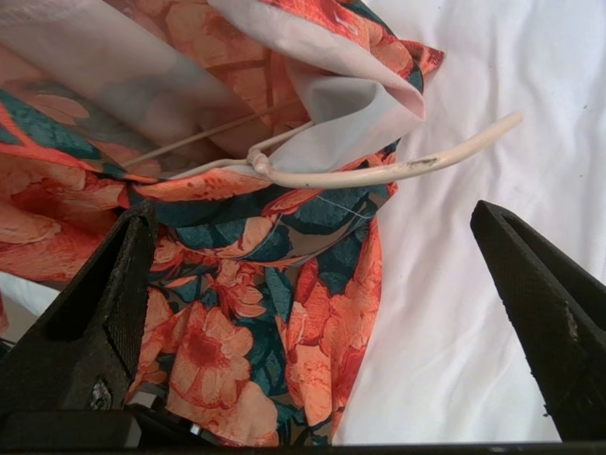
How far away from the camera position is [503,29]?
30.2 cm

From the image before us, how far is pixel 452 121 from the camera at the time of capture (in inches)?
12.61

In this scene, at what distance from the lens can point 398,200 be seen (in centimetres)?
33.0

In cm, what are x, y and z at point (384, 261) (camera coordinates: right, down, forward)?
(6.4, 2.7, 33.1)

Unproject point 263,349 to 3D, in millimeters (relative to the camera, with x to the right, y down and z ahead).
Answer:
(-35, 107, 357)

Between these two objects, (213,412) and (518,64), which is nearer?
(518,64)

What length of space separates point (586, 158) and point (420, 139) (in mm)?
114

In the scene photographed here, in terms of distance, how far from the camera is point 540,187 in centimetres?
30.2

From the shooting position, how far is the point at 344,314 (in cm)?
33.9

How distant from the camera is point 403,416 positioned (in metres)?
0.33

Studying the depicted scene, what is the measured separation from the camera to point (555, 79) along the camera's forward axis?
0.977ft

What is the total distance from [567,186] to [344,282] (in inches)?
6.94

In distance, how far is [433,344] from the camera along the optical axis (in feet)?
1.04

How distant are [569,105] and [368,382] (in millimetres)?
254

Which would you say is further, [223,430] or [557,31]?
[223,430]

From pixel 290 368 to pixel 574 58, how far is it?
1.021ft

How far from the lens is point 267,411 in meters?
0.35

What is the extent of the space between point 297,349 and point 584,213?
0.23 metres

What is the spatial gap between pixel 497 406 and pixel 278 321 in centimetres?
17.5

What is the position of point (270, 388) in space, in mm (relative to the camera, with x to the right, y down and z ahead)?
(-29, 139, 353)

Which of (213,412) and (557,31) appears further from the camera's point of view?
(213,412)
